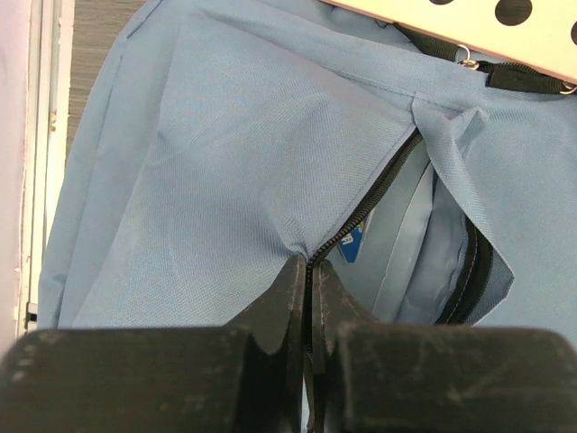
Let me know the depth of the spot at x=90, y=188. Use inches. 10.4 inches
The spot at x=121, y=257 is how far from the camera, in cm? 20.6 centimetres
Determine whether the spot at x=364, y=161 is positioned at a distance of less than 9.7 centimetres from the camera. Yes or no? No
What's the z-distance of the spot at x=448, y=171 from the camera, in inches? 7.3 inches
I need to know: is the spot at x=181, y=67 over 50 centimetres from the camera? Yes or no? No
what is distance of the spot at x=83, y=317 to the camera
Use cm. 21.3 centimetres
